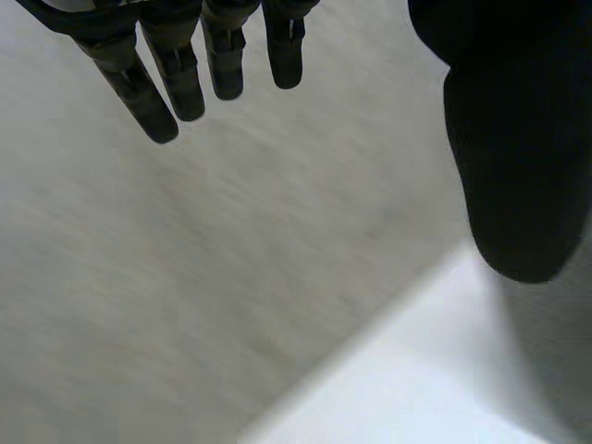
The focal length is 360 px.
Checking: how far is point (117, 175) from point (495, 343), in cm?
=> About 57.9 centimetres apart.
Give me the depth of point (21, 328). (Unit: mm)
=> 460 millimetres or so.
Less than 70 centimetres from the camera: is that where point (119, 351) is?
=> Yes.
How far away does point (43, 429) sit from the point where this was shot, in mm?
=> The depth is 462 millimetres.
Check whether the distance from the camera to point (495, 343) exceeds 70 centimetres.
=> No.
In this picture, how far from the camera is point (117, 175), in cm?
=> 52.6 centimetres or so.
